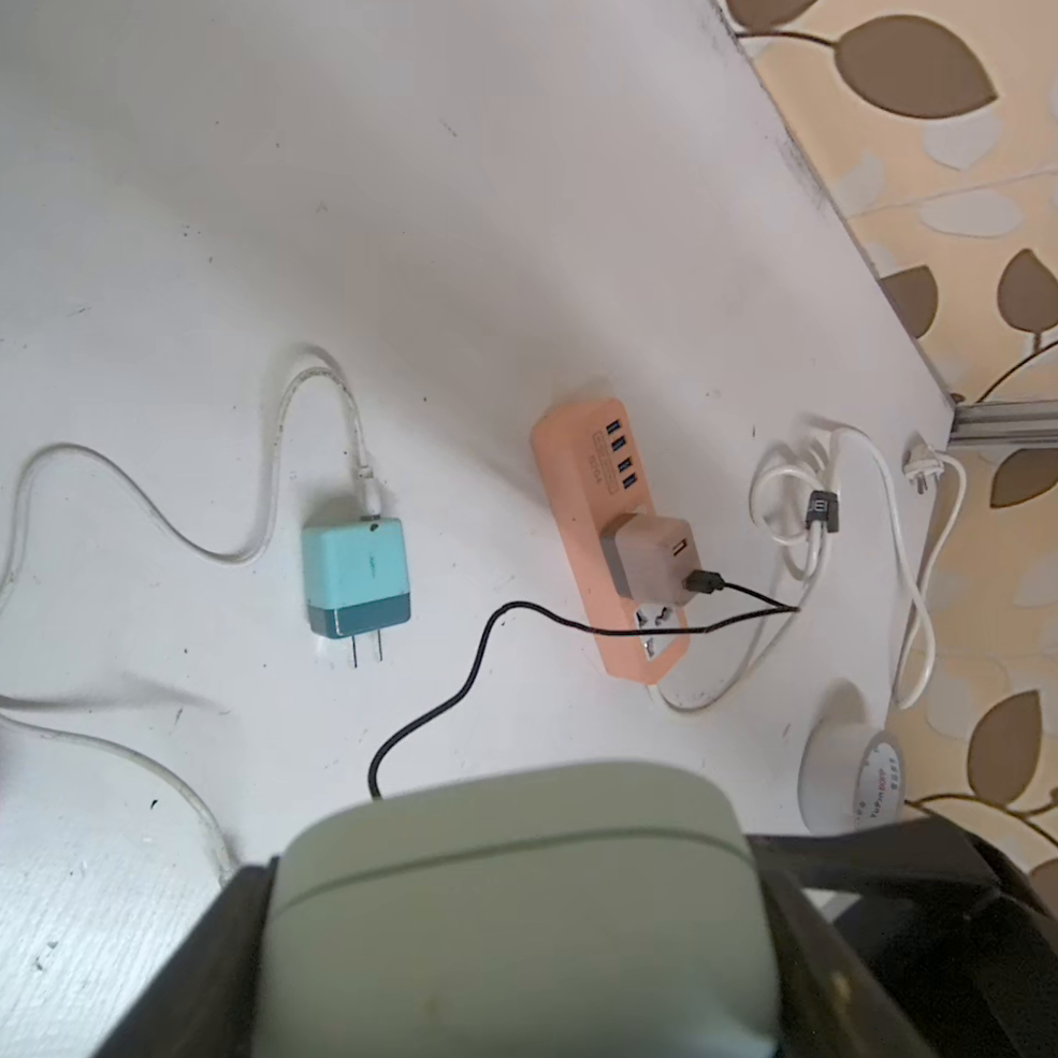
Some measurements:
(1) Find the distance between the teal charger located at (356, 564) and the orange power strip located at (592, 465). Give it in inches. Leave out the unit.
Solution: 6
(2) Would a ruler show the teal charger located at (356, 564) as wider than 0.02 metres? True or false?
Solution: true
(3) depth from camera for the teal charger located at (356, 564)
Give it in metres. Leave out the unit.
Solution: 0.31
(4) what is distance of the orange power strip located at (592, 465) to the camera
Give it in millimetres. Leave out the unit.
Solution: 387
